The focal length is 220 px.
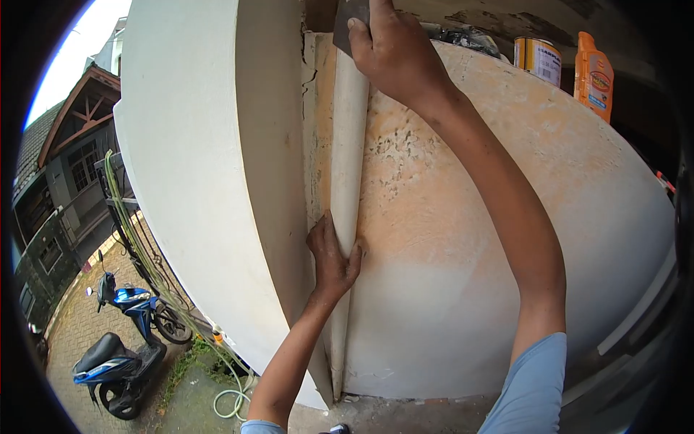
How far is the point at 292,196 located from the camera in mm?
312

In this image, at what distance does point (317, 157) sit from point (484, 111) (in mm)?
249

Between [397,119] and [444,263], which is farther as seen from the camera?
[444,263]

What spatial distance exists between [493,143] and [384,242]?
0.26 metres

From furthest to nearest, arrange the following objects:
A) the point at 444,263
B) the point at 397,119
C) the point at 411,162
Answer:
the point at 444,263 → the point at 411,162 → the point at 397,119

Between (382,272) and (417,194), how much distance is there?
179 mm

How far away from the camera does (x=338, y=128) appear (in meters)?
0.25

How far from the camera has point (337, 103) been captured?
230mm

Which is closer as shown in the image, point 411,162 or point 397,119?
point 397,119

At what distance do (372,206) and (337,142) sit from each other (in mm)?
125

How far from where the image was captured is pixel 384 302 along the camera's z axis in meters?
0.49

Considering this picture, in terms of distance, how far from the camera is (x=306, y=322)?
33.9 centimetres

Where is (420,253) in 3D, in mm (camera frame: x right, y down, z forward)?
(123, 49, 388)

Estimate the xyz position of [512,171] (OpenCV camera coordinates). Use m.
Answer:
(0.135, -0.046, 0.148)

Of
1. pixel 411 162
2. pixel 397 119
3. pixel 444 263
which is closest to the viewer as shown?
pixel 397 119

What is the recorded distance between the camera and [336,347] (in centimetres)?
58.0

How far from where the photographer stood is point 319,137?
0.30 meters

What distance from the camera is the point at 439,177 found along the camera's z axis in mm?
298

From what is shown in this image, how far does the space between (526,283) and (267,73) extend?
352 millimetres

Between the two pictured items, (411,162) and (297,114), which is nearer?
(297,114)

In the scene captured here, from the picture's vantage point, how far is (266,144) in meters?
0.22

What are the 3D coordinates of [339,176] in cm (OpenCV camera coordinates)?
(-1.7, -6.4, 28.1)

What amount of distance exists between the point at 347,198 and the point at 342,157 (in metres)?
0.06
